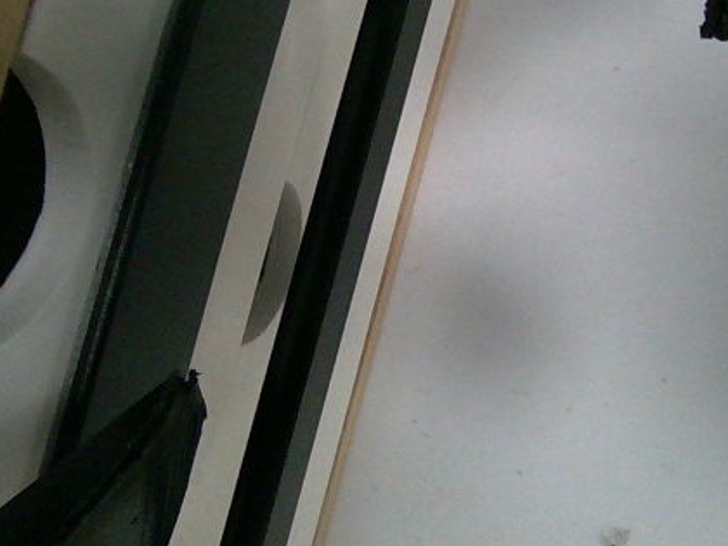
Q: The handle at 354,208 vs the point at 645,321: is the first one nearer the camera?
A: Yes.
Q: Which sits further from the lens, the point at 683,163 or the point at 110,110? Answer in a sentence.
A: Checking the point at 110,110 against the point at 683,163, the farther from the camera turns out to be the point at 683,163.
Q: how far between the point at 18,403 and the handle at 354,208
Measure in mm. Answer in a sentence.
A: The real-world distance between the point at 18,403 and the handle at 354,208 is approximately 57 mm.
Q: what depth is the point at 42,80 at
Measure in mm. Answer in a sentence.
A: Measured from the camera, the point at 42,80 is 94 mm away.
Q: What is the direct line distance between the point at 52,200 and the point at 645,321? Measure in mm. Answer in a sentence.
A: Taking depth into account, the point at 52,200 and the point at 645,321 are 207 mm apart.
